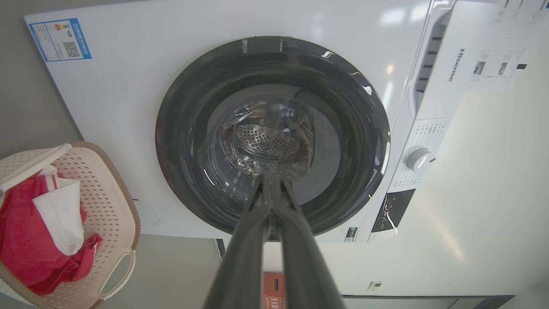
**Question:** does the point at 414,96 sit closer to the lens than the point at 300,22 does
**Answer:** No

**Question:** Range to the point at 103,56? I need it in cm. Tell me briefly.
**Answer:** Around 37.3cm.

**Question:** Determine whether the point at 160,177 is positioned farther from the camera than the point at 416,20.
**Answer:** Yes

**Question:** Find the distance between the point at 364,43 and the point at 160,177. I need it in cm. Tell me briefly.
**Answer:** Somewhere around 52.1cm.

